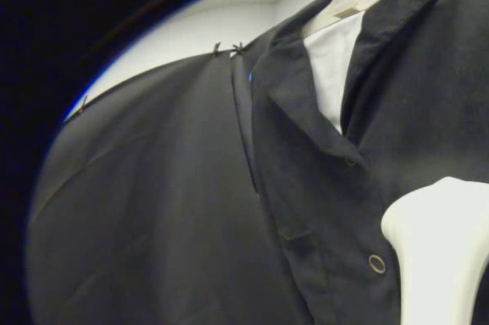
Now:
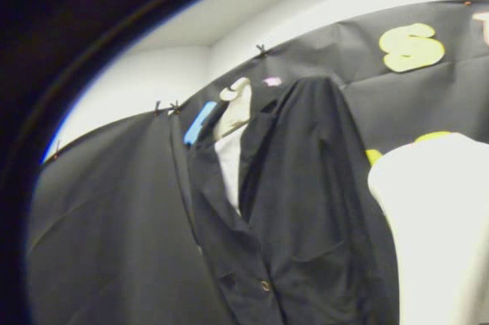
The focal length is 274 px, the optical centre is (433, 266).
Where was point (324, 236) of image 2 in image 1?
out of view
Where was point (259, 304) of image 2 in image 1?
[363, 294]
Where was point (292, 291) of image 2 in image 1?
hidden
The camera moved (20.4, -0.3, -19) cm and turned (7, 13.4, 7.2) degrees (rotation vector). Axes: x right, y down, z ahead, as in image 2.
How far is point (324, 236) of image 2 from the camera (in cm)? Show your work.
In image 1: out of view, so can't triangulate
Depth by eye: about 40.6 cm
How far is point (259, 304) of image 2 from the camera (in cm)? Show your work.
In image 1: (363, 294)
Lens distortion: too large to triangulate
Depth by eye: about 44.9 cm
